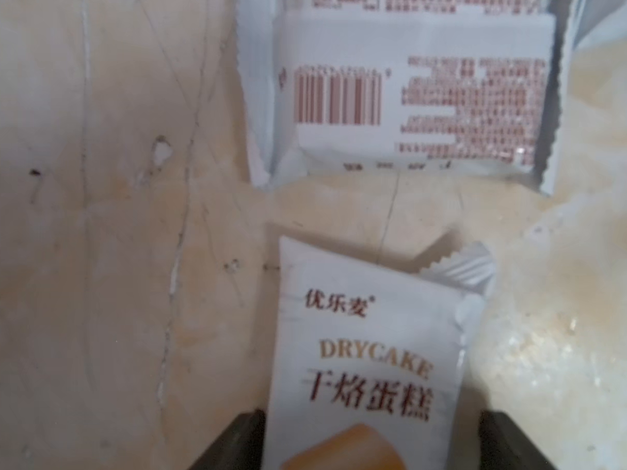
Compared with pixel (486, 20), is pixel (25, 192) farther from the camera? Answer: yep
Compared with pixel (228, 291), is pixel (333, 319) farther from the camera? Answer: nope
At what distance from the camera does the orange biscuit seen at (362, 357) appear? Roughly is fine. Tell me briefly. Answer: I'd estimate 79 mm.
